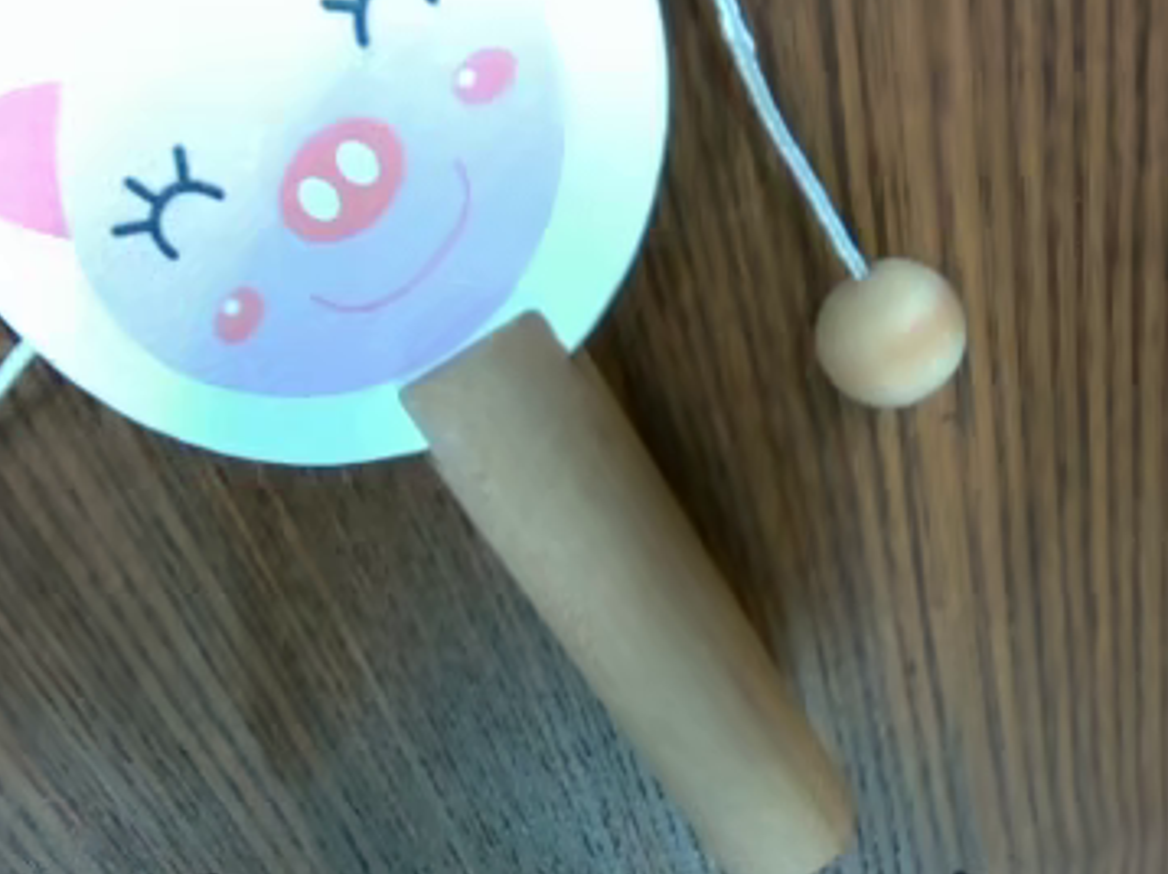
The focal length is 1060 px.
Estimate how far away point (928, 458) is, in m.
0.106
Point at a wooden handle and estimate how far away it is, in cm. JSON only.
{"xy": [536, 445], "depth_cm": 8.1}
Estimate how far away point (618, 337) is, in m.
0.093
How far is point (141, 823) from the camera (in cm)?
10.7
